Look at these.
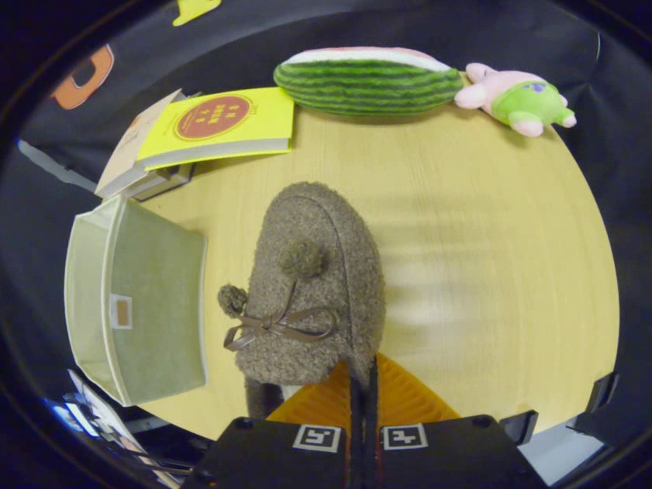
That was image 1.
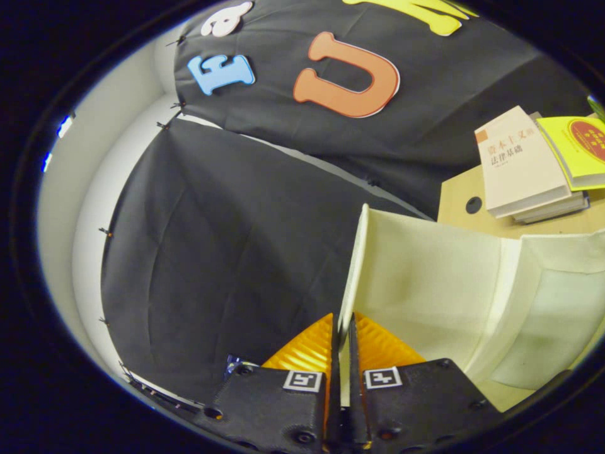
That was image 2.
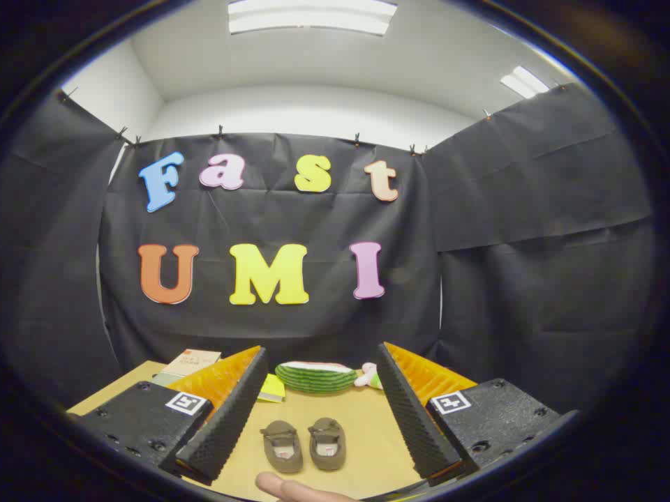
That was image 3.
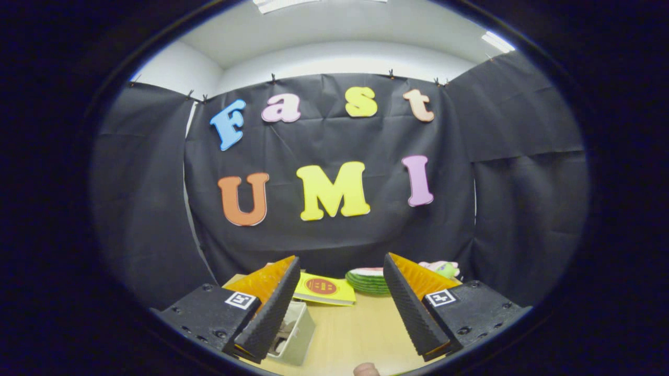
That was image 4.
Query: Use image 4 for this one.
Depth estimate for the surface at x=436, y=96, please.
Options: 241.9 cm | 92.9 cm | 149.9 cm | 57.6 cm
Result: 92.9 cm
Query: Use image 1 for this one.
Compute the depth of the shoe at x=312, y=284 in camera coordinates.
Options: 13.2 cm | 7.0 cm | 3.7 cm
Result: 13.2 cm
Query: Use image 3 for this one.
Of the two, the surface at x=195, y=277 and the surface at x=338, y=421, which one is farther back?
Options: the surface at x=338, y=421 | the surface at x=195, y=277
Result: the surface at x=195, y=277
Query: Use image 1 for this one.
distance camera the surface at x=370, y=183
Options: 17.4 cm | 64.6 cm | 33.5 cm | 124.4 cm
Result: 33.5 cm
